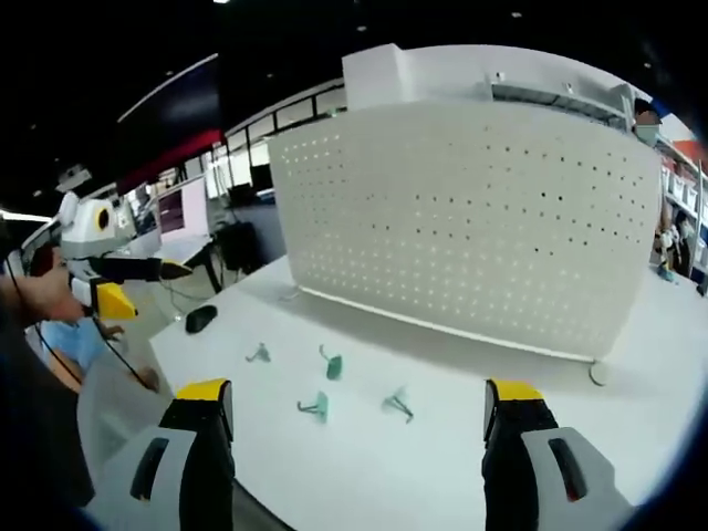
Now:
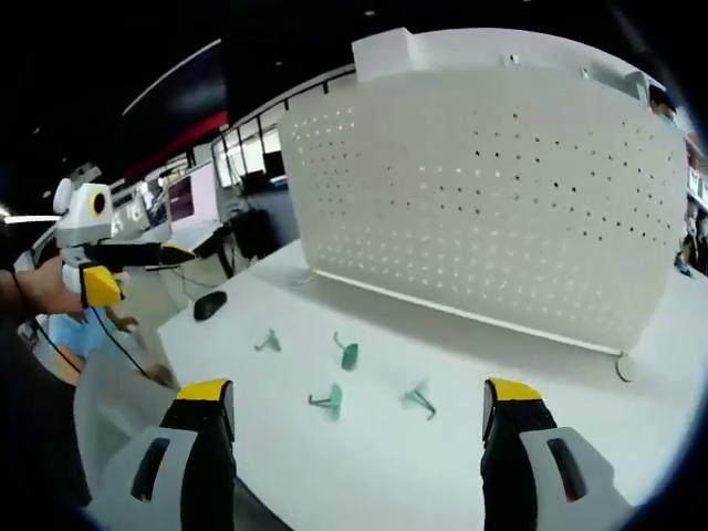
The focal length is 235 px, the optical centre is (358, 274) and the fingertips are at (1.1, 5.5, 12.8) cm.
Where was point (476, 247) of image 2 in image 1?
[449, 267]
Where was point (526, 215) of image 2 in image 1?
[497, 237]
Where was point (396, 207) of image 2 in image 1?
[379, 230]
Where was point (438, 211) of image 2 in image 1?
[418, 234]
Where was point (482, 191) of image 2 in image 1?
[460, 215]
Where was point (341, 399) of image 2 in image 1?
[327, 406]
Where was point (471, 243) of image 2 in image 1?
[445, 264]
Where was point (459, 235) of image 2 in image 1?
[434, 256]
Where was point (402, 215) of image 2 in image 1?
[384, 237]
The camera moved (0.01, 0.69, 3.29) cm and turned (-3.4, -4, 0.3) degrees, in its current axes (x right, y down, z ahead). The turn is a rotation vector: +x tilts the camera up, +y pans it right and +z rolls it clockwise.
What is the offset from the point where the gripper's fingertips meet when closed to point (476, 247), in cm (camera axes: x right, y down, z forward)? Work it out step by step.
Same point in image 1: (449, 267)
Lens distortion: small
Without the rotation = (449, 267) rotated by (3.4, 4, -0.3) degrees = (469, 252)
Disparity in x = 469 - 476 = -7 px, too small to triangulate
Estimated depth ≈ 29.5 cm
Right of the camera ≈ 16.4 cm
Down from the camera ≈ -3.8 cm
From the fingertips = (right, down, depth) - fingertips = (16.4, -3.8, 29.5) - (1.1, 5.5, 12.8) = (15.3, -9.3, 16.7) cm
Between the fingers? no
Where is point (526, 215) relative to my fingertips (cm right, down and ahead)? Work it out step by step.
Same point in image 1: (497, 237)
Lens distortion: too large to triangulate
Estimated depth ≈ 23.0 cm
Right of the camera ≈ 20.8 cm
Down from the camera ≈ -7.3 cm
From the fingertips = (right, down, depth) - fingertips = (20.8, -7.3, 23.0) - (1.1, 5.5, 12.8) = (19.7, -12.8, 10.2) cm
Between the fingers? no
